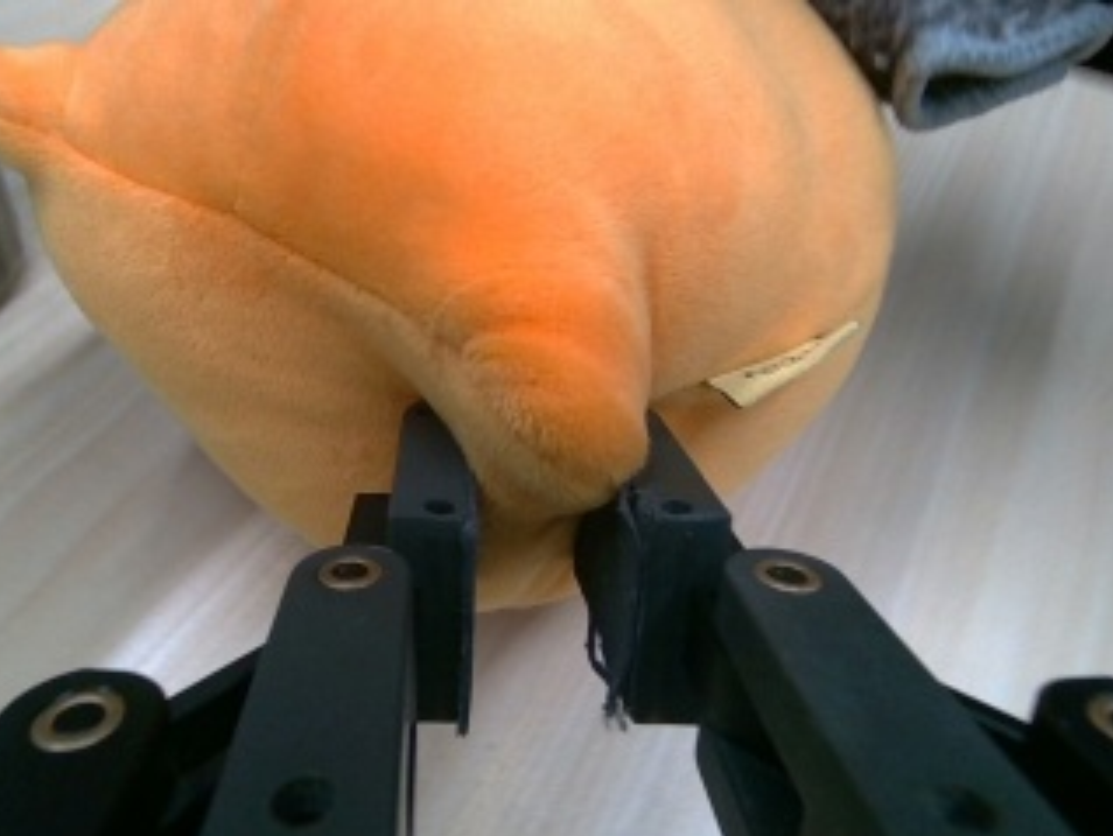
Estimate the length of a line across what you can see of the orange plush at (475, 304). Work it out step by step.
Real size ≈ 12.3 cm
Edges: (78, 304), (876, 304)
Apparent size = 876 - 78 = 798 px
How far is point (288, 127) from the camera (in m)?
0.099
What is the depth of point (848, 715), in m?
0.054
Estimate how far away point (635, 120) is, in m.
0.100
